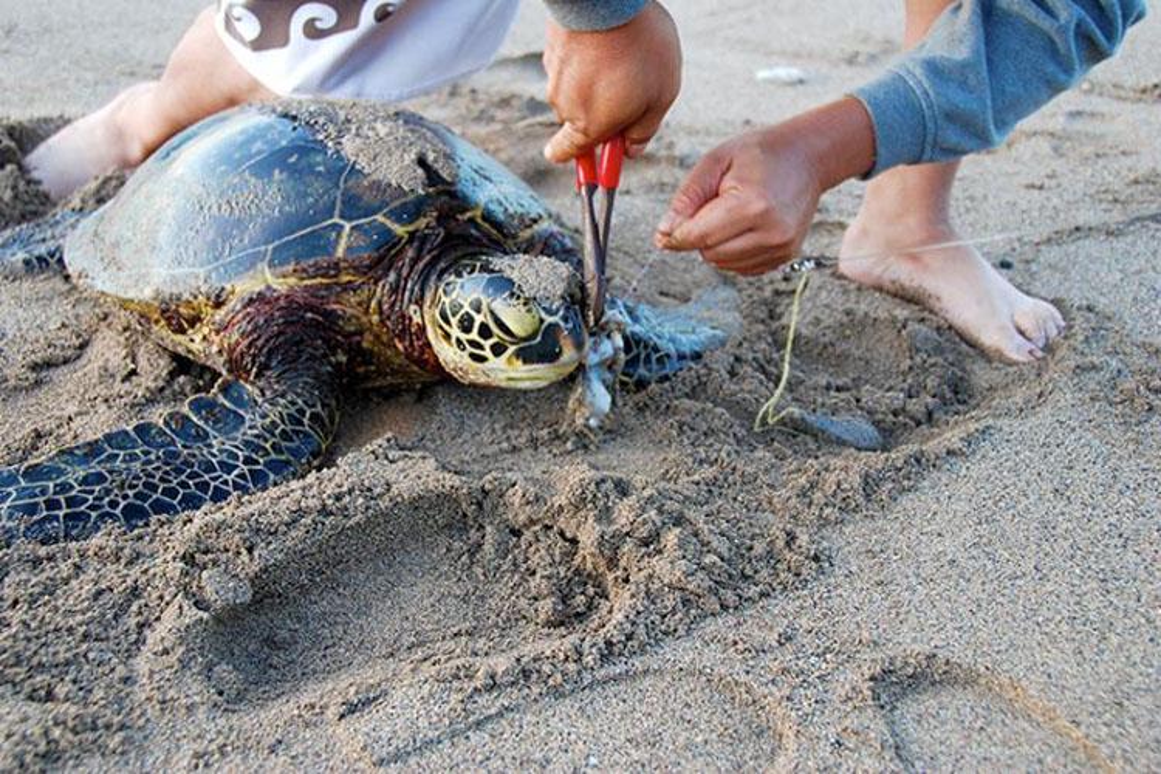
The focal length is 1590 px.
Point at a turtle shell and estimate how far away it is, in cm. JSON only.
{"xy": [288, 200], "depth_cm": 138.7}
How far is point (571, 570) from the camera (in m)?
1.145
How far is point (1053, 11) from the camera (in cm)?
125.9
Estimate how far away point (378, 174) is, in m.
1.394
